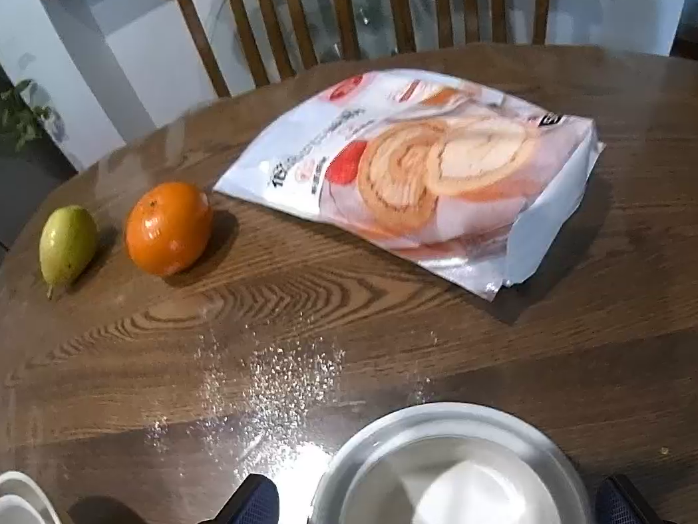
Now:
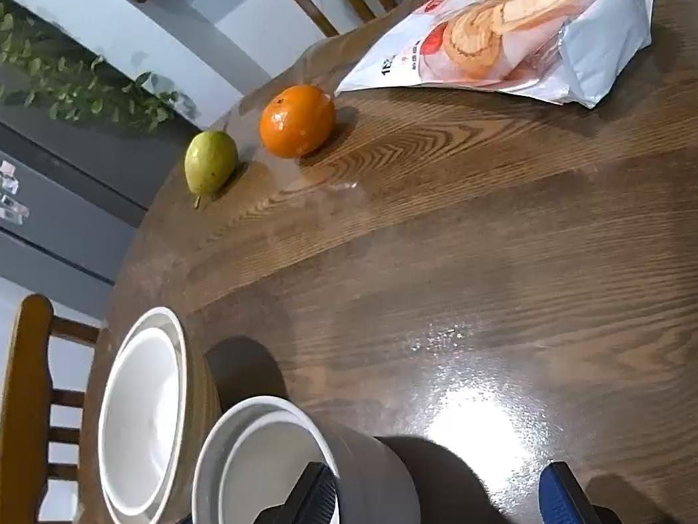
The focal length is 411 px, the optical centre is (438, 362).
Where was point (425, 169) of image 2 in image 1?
[318, 335]
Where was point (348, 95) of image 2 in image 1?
[228, 198]
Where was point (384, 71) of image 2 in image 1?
[276, 182]
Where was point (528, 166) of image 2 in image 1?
[438, 356]
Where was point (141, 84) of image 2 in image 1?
[20, 92]
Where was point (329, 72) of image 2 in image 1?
[211, 150]
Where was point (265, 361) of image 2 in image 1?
out of view
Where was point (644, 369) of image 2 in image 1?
out of view
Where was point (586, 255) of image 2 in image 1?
hidden
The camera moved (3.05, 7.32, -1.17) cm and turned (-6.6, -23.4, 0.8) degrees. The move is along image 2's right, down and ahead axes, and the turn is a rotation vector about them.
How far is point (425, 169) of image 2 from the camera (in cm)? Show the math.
Match in image 1: (318, 335)
Lens distortion: too large to triangulate
Depth ≈ 21.6 cm
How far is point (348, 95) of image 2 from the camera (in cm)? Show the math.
Match in image 1: (228, 198)
Lens distortion: too large to triangulate
Depth ≈ 28.5 cm
